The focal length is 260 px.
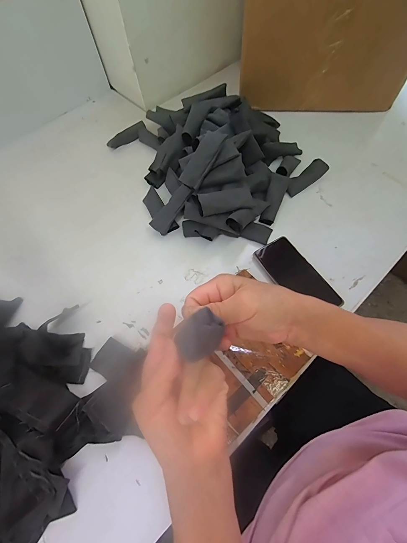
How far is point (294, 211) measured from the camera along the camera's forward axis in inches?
21.25

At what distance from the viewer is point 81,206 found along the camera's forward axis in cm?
60.1

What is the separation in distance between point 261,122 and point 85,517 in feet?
2.54

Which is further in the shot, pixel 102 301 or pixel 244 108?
pixel 244 108

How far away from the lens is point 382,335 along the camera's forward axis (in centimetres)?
26.3

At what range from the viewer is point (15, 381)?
37.2cm

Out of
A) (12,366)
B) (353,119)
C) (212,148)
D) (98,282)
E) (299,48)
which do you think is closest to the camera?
(12,366)

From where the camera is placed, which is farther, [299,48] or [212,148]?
[299,48]

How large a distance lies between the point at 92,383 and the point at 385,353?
0.40m

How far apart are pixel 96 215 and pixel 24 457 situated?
43.8 cm

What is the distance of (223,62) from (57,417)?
96.1 centimetres

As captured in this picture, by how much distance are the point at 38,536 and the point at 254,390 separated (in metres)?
0.33

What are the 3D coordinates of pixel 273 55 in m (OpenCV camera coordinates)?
(0.156, -0.481, 0.584)

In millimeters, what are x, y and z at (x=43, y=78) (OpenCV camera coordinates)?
(-407, -491, 665)

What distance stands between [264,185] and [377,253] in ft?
0.82

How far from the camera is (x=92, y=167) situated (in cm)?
65.1

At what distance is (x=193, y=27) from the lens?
2.202 feet

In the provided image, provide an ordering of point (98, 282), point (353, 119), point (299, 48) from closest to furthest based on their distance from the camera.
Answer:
point (98, 282) → point (299, 48) → point (353, 119)

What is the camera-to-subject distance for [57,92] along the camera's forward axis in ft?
2.30

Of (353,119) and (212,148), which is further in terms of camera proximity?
(353,119)

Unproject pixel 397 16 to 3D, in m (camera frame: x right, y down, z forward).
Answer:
(0.382, -0.500, 0.515)

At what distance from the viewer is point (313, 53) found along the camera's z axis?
1.862ft

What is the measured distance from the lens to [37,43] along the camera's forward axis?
24.34 inches
